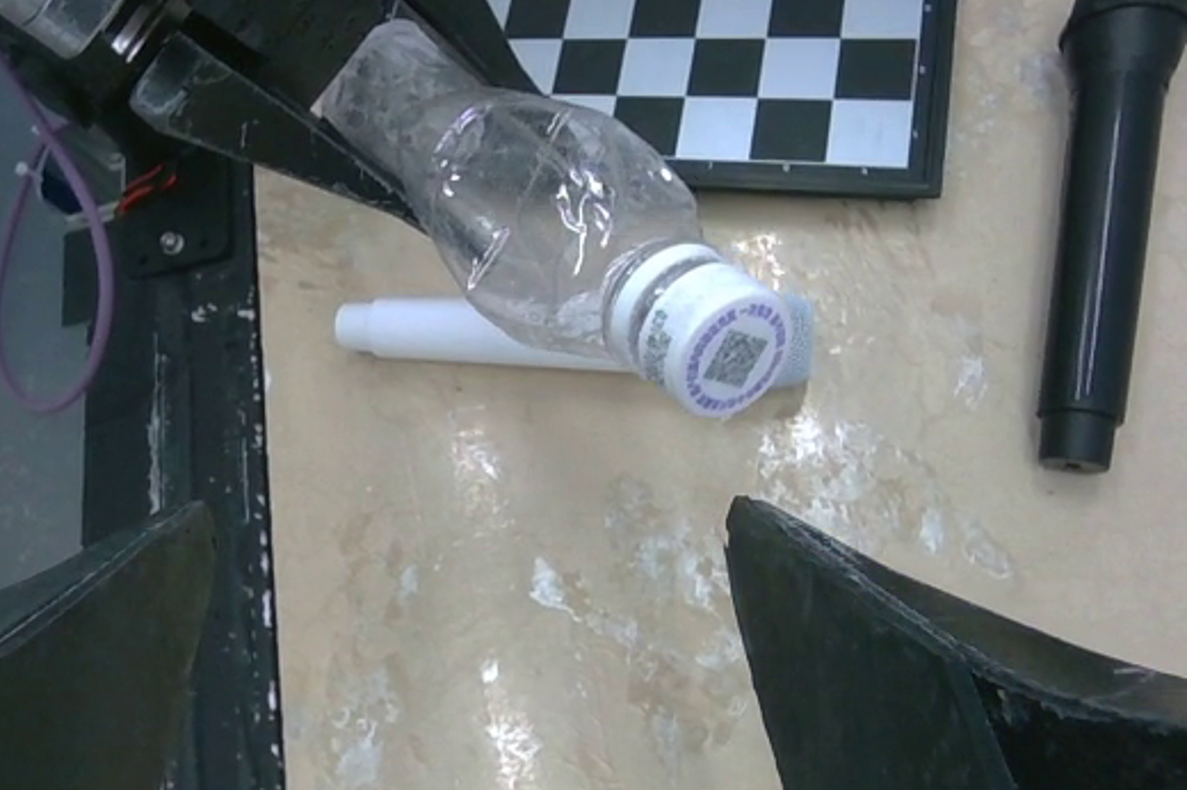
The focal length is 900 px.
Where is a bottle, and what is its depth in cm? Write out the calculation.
Location: (560, 222)
Edges: (474, 305), (638, 140)
Apparent span = sqrt((638 - 474)**2 + (305 - 140)**2) = 233 px
Actual span ~ 5.5 cm
Distance = focal length * actual span / apparent span = 900 * 5.5 / 233 = 21.2 cm
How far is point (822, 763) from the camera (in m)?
0.108
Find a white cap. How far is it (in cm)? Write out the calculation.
Location: (701, 329)
Edges: (626, 280), (774, 379)
Apparent span = sqrt((774 - 626)**2 + (379 - 280)**2) = 178 px
Actual span ~ 3.6 cm
Distance = focal length * actual span / apparent span = 900 * 3.6 / 178 = 18.2 cm
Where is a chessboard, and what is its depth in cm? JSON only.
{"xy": [743, 5], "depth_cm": 46.0}
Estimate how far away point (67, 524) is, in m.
0.496
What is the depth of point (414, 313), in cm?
45.0
